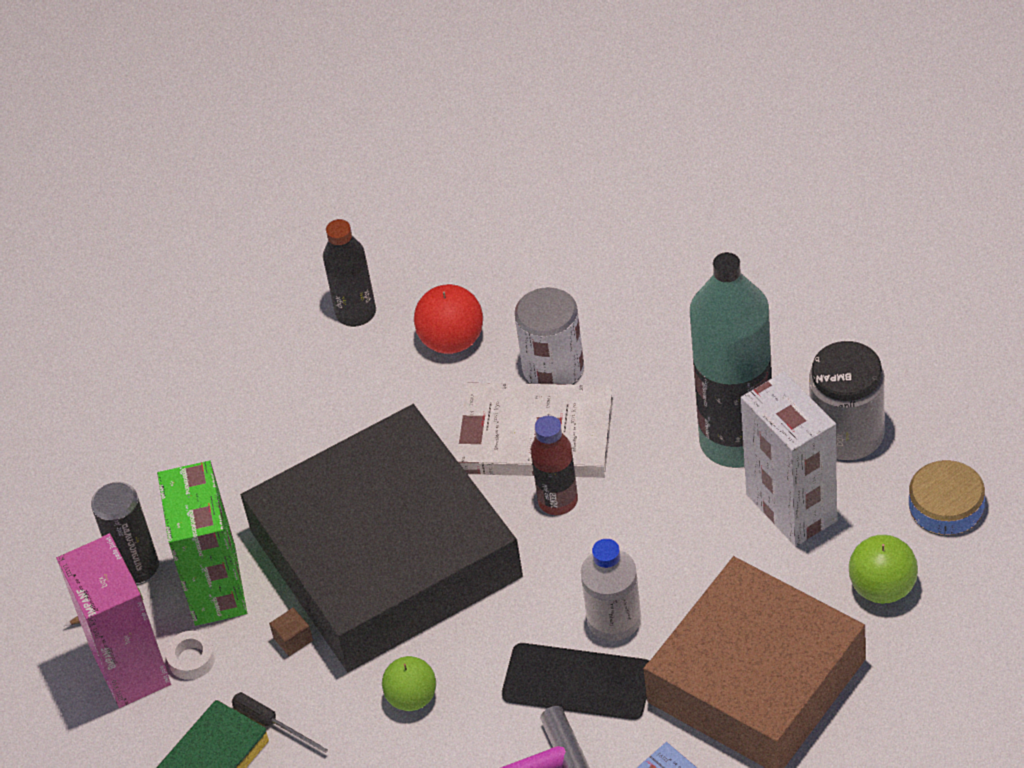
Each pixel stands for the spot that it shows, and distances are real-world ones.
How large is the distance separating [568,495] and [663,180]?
521mm

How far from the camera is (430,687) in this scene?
3.176m

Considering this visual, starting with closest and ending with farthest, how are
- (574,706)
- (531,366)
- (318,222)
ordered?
(574,706)
(531,366)
(318,222)

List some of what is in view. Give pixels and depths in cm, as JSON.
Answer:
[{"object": "phone", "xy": [576, 681], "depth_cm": 319.8}, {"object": "can", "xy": [946, 497], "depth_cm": 327.1}]

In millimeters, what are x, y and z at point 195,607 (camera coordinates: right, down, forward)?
(-355, 251, 3275)

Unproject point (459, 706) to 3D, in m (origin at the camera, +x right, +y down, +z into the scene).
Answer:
(-0.058, 0.354, 3.202)

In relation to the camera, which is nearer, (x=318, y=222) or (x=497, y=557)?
(x=497, y=557)

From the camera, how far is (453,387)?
137.15 inches

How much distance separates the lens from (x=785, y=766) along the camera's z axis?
3.114 metres

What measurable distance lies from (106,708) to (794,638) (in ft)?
2.516

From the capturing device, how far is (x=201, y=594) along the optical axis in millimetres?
3259

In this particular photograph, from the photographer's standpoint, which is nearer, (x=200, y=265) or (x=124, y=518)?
(x=124, y=518)

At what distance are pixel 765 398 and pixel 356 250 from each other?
1.858 feet

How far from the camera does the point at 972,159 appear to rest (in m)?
3.632

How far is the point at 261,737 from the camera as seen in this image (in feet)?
10.419

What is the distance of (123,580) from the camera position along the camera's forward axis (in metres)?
3.130

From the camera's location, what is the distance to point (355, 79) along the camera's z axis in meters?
3.823

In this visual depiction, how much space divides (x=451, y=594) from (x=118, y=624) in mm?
373
